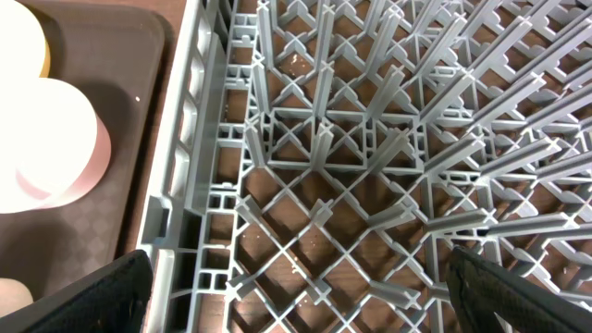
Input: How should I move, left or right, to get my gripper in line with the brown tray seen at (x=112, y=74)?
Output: left
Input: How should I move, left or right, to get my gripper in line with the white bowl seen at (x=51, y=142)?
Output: left
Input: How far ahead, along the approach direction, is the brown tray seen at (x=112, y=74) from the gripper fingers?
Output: 26.3 cm
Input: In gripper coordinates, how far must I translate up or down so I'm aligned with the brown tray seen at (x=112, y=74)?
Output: up by 2.6 cm
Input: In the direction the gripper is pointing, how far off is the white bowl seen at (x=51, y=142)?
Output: 20.3 cm
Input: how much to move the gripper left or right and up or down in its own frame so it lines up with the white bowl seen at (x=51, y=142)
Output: left by 24.1 cm and down by 3.1 cm
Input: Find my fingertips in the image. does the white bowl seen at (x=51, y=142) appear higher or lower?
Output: higher
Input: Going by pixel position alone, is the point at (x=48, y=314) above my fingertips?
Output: no
